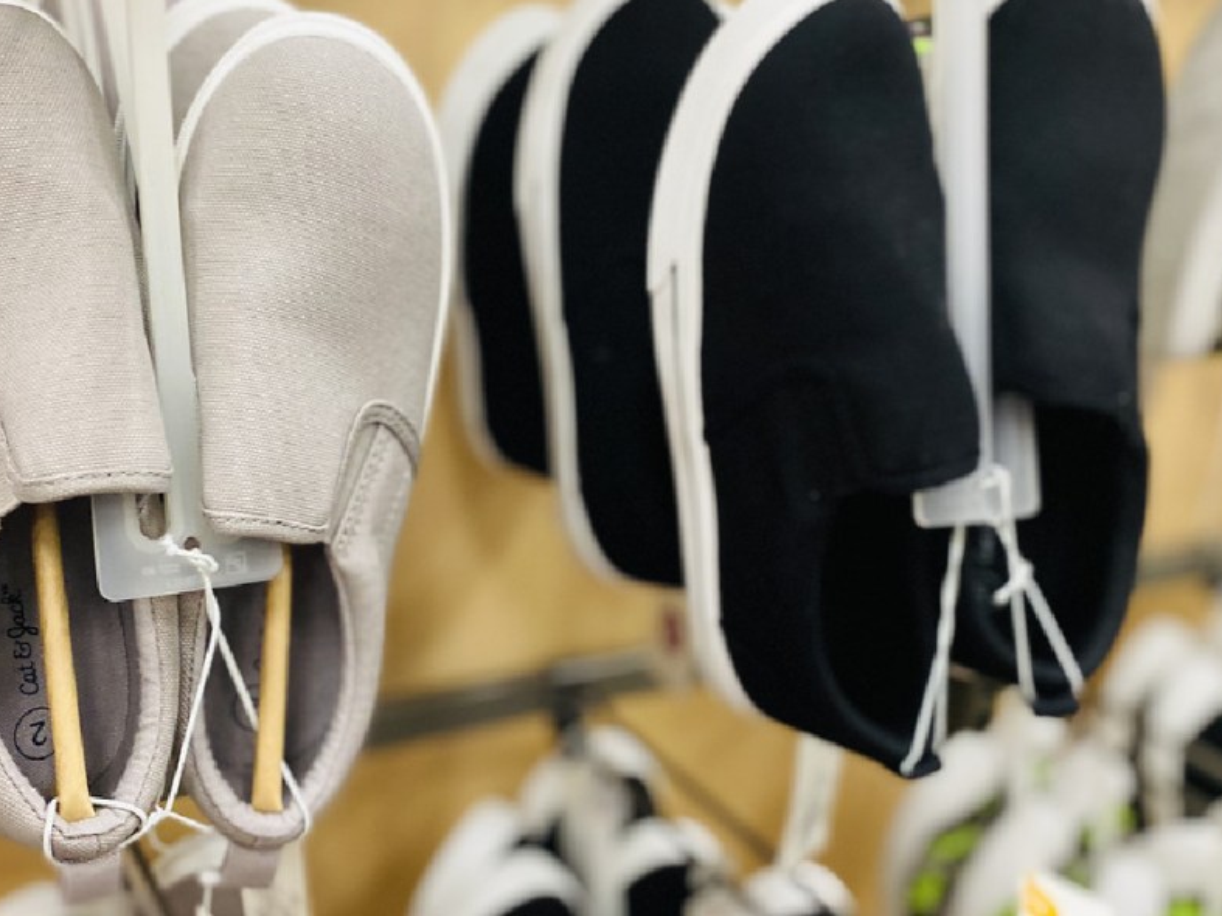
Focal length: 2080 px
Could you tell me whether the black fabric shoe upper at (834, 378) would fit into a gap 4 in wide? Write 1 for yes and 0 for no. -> 1
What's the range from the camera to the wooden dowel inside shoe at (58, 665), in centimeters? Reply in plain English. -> The wooden dowel inside shoe at (58, 665) sits 49.5 cm from the camera.
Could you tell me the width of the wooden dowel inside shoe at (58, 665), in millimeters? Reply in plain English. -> Edge to edge, the wooden dowel inside shoe at (58, 665) spans 7 mm.
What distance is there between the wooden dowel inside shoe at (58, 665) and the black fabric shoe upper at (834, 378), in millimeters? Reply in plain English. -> The distance of the wooden dowel inside shoe at (58, 665) from the black fabric shoe upper at (834, 378) is about 216 mm.
